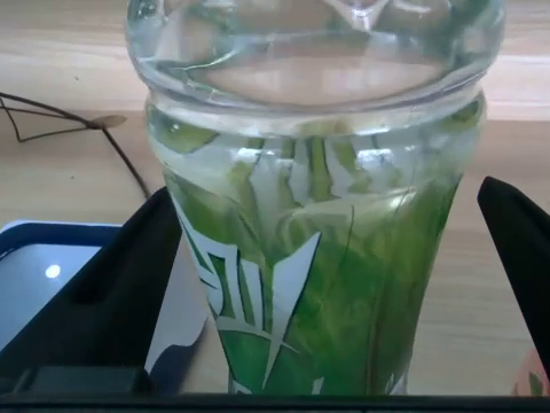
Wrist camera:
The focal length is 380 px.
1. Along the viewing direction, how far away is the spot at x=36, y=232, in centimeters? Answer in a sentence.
In camera coordinates, the spot at x=36, y=232 has a depth of 20.0 centimeters.
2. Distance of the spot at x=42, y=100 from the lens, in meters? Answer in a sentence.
Measured from the camera, the spot at x=42, y=100 is 0.575 meters away.
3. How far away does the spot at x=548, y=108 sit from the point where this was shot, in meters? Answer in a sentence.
Measured from the camera, the spot at x=548, y=108 is 0.413 meters away.
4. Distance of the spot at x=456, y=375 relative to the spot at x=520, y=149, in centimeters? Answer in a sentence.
Measured point to point, the spot at x=520, y=149 and the spot at x=456, y=375 are 28.4 centimeters apart.
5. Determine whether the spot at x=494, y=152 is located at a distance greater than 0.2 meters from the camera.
yes
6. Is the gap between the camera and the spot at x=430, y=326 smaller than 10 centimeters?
no
